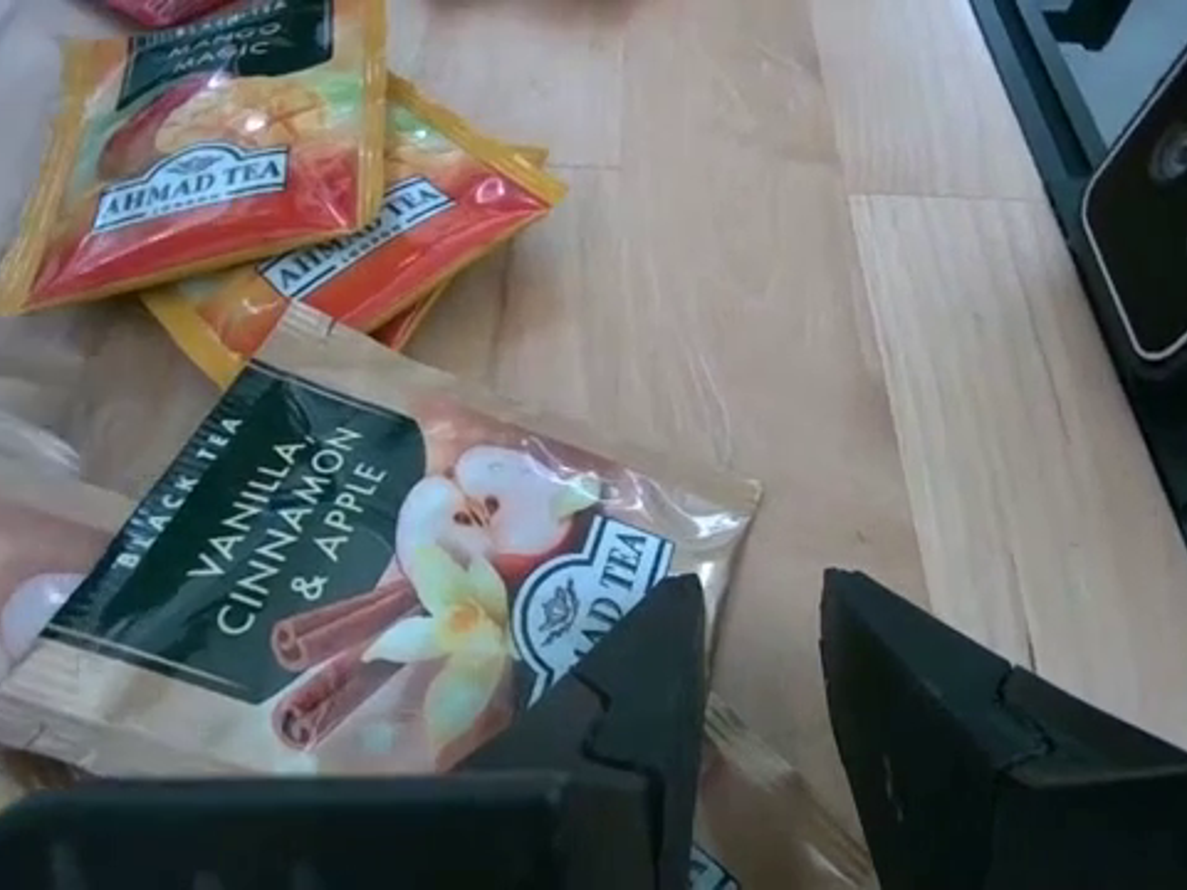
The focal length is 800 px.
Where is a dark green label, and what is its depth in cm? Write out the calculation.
Position in the image: (253, 542)
Edge pixels: (163, 670), (364, 404)
Span in the image = sqrt((364 - 163)^2 + (670 - 404)^2) = 333 px
Physical span: about 3.8 cm
Depth = focal length * physical span / span in the image = 800 * 3.8 / 333 = 9.1 cm
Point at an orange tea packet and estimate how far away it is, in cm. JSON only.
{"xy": [218, 310], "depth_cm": 11.1}
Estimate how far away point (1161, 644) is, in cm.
10.5
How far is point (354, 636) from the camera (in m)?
0.090
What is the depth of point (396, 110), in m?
0.132
